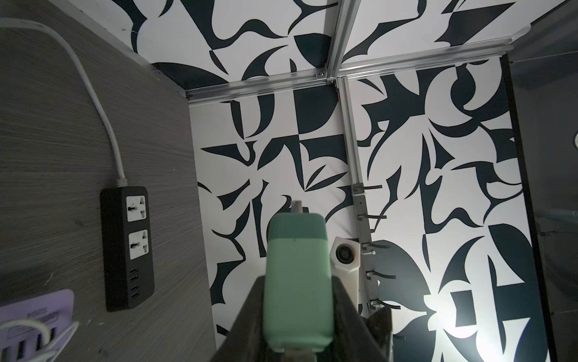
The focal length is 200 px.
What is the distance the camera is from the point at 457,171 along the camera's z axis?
0.609 meters

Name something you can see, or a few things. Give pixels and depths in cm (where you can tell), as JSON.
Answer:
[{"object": "teal plug adapter", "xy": [297, 281]}, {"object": "black strip", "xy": [128, 247], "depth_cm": 28.4}]

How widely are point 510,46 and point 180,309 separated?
1.097m

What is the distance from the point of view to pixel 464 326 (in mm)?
595

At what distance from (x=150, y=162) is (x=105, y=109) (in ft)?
0.361

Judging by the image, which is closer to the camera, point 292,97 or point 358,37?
point 358,37

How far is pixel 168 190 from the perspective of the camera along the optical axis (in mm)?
434

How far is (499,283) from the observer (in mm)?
597

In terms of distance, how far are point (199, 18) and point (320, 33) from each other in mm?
252

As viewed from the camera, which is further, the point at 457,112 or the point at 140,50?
the point at 457,112

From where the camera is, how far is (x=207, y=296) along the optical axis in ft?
1.763

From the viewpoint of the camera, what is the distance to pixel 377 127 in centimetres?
61.7

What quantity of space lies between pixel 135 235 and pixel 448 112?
0.814m

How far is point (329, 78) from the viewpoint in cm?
60.0

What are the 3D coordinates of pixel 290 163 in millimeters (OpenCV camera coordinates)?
(-11, -32, 617)

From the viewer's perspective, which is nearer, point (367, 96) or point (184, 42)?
point (184, 42)

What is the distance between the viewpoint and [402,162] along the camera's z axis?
0.613 meters

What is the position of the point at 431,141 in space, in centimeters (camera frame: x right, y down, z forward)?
(41.5, -9.1, 61.3)
